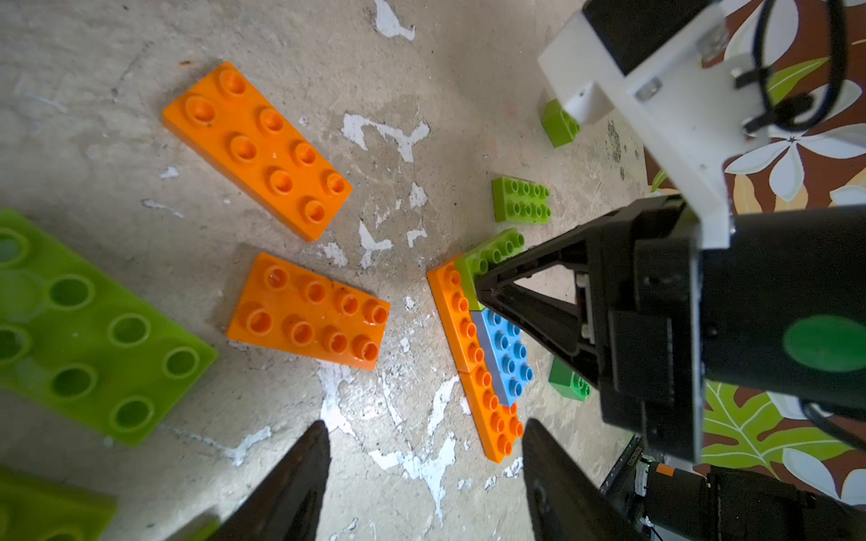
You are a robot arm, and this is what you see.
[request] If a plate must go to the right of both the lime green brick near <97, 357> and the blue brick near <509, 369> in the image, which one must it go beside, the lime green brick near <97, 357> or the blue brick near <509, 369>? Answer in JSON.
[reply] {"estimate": "the blue brick"}
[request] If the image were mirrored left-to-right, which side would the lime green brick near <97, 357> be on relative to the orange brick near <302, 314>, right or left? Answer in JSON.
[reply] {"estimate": "right"}
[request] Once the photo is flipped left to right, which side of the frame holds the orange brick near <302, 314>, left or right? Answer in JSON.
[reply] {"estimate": "right"}
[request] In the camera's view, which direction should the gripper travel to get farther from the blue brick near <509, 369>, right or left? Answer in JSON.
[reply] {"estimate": "left"}
